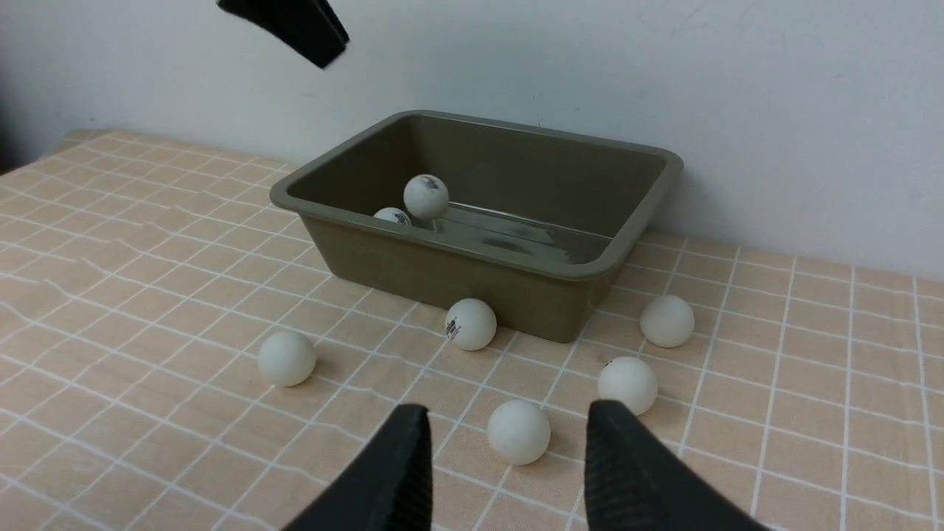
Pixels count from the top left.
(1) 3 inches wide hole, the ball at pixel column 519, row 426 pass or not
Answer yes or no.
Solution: Yes
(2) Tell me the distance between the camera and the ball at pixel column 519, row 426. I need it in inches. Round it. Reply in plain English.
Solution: Approximately 16 inches.
